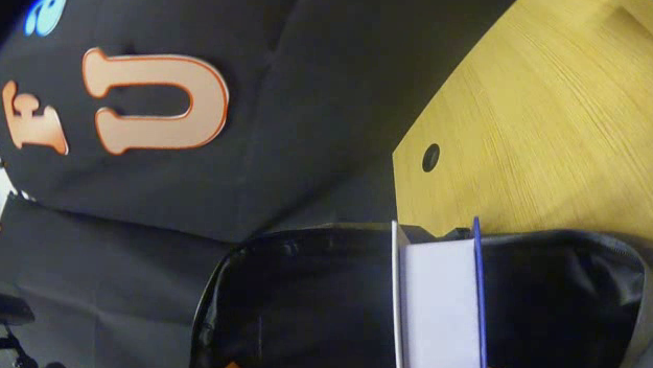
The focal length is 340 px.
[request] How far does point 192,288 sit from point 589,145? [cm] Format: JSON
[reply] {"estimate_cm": 95.7}
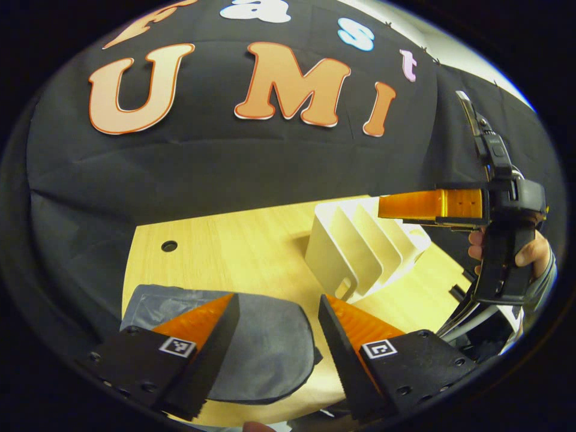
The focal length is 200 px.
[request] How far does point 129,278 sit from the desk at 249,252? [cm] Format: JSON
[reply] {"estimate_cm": 38.6}
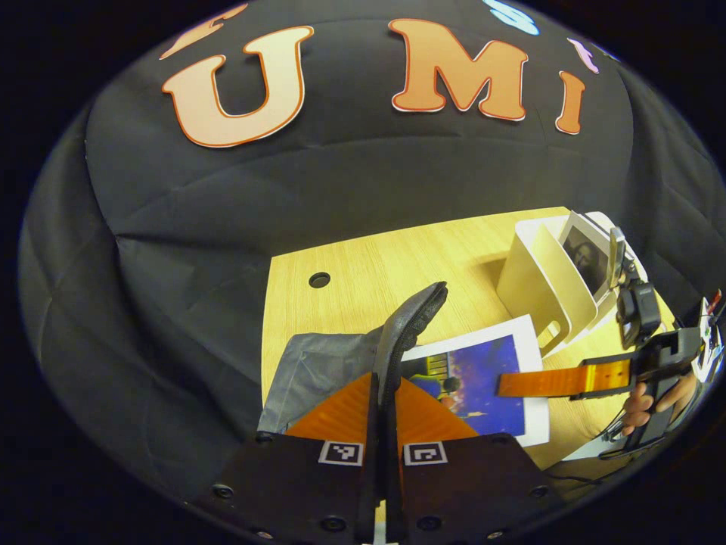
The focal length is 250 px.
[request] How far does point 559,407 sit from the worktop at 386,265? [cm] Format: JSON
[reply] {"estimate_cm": 56.3}
